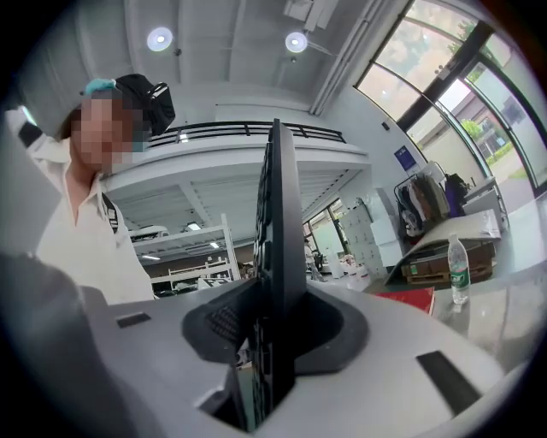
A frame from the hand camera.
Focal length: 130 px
Looking at this photo, what's the depth of pixel (192, 233), in metres? Tell me briefly. -> Depth: 1.28 metres.
Note to self: check how much farther pixel (347, 227) is from the camera than pixel (171, 248). Measure in metres. Tell me briefly. -> Just about 1.58 metres.
Depth reading at pixel (348, 248), in metres? Tell me briefly. -> Depth: 4.08 metres.
What is the distance between the camera and pixel (172, 189), in metres? Tell me briefly. -> Close to 1.96 metres.
Which one is closer to the lens, pixel (289, 102) or pixel (163, 186), in this image? Tell me briefly. -> Pixel (163, 186) is the nearer one.
